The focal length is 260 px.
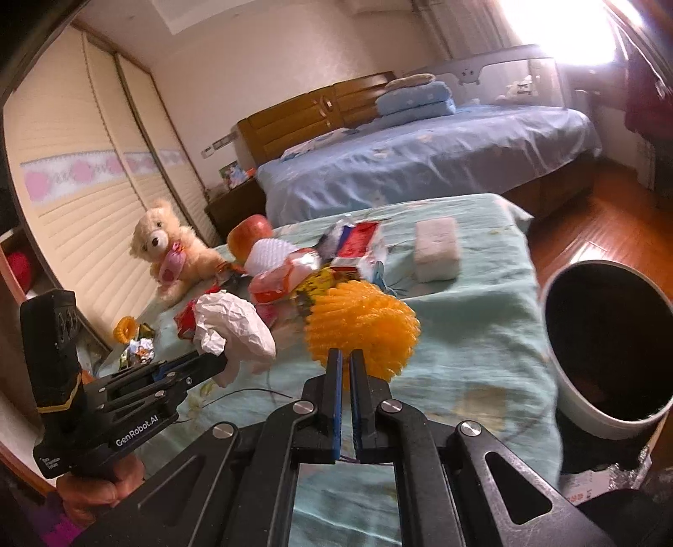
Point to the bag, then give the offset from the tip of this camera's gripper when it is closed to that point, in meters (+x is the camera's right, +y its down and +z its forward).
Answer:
(235, 328), offset (-0.080, -0.007, 0.051)

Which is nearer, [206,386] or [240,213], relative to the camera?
[206,386]

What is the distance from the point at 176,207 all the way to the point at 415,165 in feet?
5.243

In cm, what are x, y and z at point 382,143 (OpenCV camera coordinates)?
(12.0, -41.8, 65.5)

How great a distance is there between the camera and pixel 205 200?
6.871 ft

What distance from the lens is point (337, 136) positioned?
1904mm

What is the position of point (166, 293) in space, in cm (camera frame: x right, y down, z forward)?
(-38.0, 1.1, 47.1)

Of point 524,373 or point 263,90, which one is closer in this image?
point 524,373

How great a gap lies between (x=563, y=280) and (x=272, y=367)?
0.324 meters

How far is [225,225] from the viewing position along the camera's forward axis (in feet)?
6.862

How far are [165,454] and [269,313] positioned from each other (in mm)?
207

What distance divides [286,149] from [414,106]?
128.2 centimetres

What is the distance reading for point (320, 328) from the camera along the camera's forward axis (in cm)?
14.3

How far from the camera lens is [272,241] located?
0.379 m

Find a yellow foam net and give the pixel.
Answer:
[364,326]

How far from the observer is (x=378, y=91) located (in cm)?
213.5

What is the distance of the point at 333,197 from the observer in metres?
0.574

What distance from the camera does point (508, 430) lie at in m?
0.117

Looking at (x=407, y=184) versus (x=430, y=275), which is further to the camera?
(x=407, y=184)
